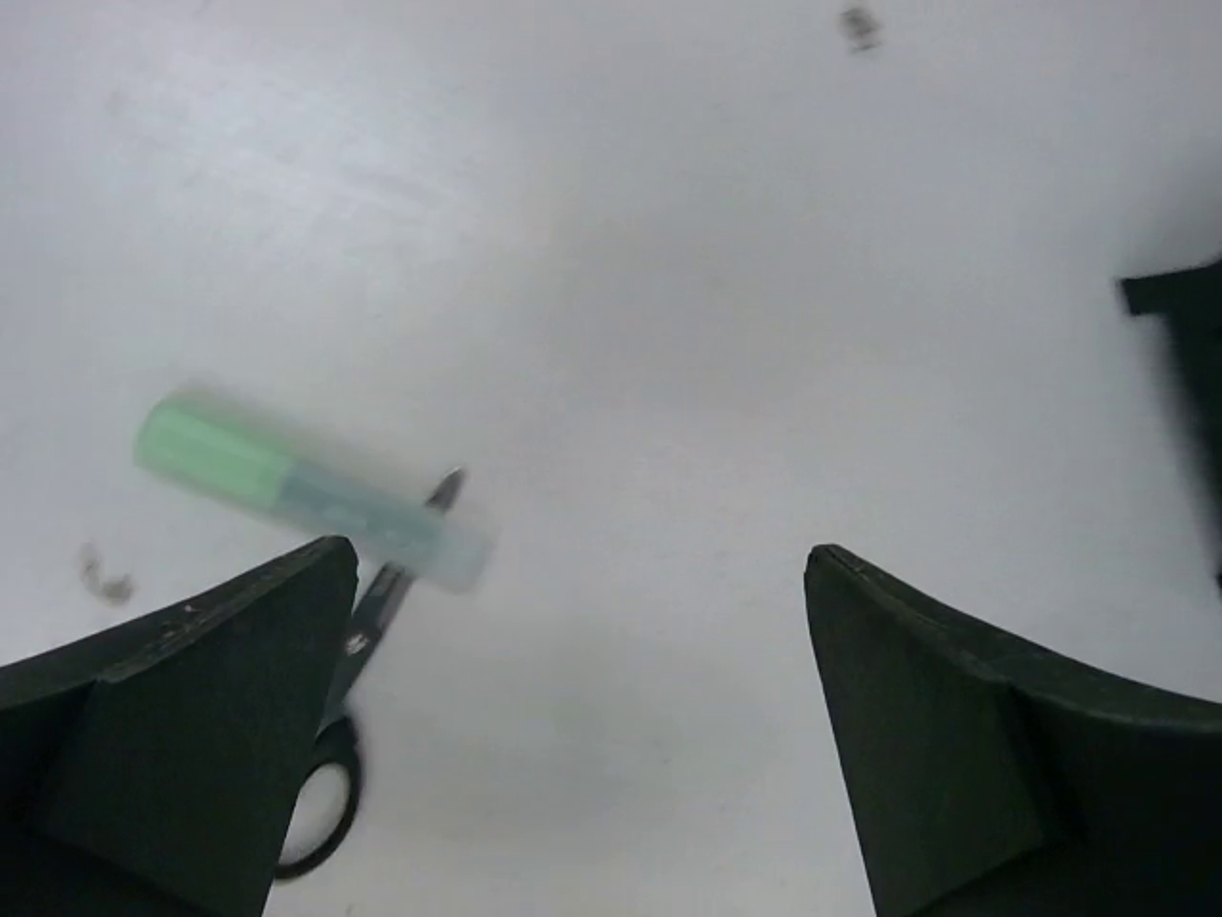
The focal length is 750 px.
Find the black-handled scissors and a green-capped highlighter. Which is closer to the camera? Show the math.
Black-handled scissors: at (337, 746), depth ≈ 26.5 cm
Green-capped highlighter: at (188, 440), depth ≈ 23.7 cm
Compare the depths: 23.7 < 26.5
Closer: green-capped highlighter
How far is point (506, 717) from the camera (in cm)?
28.8
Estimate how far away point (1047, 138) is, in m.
0.34
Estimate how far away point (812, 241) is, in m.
0.31
